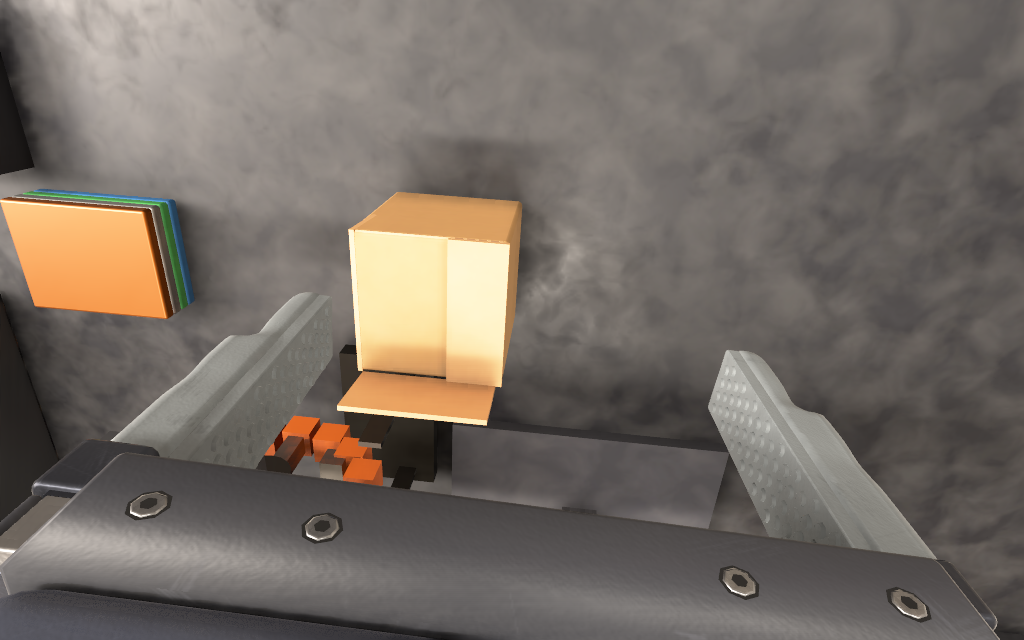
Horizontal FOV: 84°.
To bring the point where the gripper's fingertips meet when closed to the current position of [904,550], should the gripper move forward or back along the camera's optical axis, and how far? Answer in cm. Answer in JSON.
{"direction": "back", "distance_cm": 6.9}

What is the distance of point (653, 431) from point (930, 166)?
1.157 feet

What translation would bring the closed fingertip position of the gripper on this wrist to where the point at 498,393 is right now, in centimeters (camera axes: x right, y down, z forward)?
(-1.9, 7.1, 45.7)

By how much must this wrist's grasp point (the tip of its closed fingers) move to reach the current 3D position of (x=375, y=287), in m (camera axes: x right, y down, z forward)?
(-0.109, -0.034, 0.272)

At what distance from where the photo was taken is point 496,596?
0.205ft

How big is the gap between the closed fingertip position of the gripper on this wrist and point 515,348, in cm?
43.2

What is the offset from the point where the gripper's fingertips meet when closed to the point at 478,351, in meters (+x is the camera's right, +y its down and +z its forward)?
(-0.030, 0.015, 0.283)

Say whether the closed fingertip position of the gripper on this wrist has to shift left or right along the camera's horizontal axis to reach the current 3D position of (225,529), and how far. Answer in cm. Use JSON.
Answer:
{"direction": "left", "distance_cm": 3.7}

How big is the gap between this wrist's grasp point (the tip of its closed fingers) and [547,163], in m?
0.381

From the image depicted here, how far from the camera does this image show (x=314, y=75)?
49.8 centimetres

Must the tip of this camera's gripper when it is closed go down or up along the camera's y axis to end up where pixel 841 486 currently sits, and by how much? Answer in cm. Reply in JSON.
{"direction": "down", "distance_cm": 2.2}

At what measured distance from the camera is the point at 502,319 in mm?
433

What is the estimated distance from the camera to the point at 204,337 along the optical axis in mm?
623

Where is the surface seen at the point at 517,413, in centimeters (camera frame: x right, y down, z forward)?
(0.6, 10.4, 62.9)

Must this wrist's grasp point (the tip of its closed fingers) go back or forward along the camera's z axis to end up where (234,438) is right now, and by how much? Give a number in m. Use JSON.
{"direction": "back", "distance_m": 0.054}

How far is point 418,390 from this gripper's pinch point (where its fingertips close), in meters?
0.294

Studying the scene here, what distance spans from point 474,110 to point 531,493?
1.376ft

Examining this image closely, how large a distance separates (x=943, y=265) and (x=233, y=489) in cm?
62.5

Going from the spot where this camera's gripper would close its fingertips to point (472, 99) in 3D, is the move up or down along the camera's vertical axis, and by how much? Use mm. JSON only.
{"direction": "up", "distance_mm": 201}

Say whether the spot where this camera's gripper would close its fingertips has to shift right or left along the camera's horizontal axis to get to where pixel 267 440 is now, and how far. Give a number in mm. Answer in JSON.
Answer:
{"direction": "left", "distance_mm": 58}
